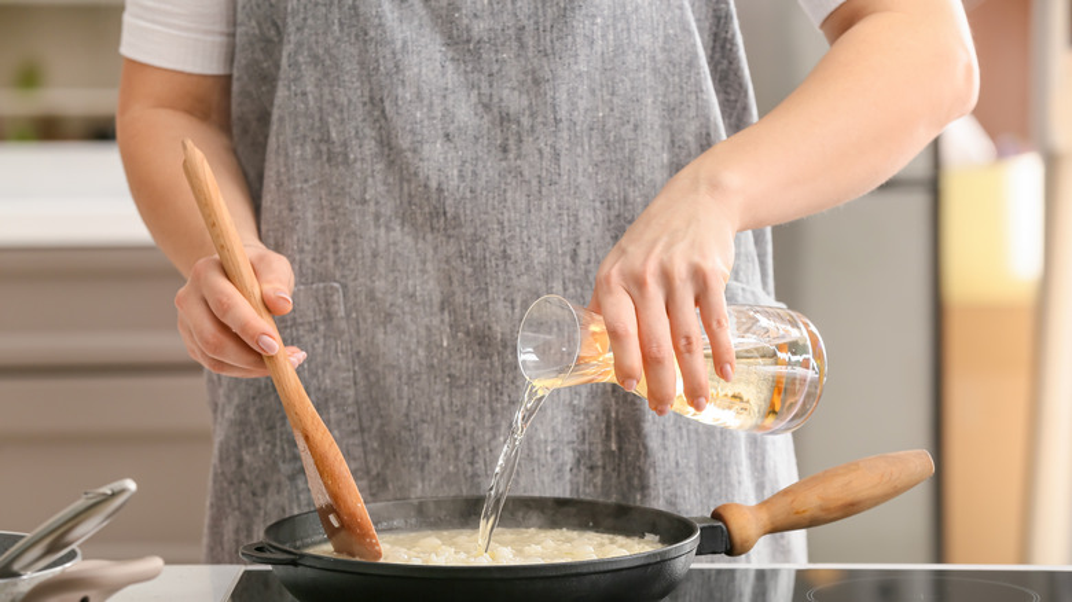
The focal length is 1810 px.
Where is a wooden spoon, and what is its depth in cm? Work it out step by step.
Location: (286, 382)
Endpoints: (187, 139), (369, 560)
Apparent size = sqrt((369 - 187)**2 + (560 - 139)**2) = 459 px
Actual size ~ 30.1 cm
Distance = focal length * actual size / apparent size = 1810 * 30.1 / 459 = 118.7 cm
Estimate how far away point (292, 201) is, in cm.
147.9
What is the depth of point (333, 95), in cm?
146.5
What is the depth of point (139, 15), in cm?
151.2
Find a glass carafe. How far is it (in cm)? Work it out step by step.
Location: (731, 406)
Endpoints: (517, 342), (825, 378)
Apparent size = sqrt((825 - 517)**2 + (378 - 342)**2) = 310 px
Actual size ~ 20.9 cm
Distance = focal length * actual size / apparent size = 1810 * 20.9 / 310 = 122.0 cm
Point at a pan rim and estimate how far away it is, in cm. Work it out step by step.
Location: (488, 571)
Endpoints: (265, 546), (698, 542)
Apparent size = sqrt((698 - 265)**2 + (546 - 542)**2) = 433 px
Actual size ~ 24.9 cm
Distance = focal length * actual size / apparent size = 1810 * 24.9 / 433 = 104.1 cm
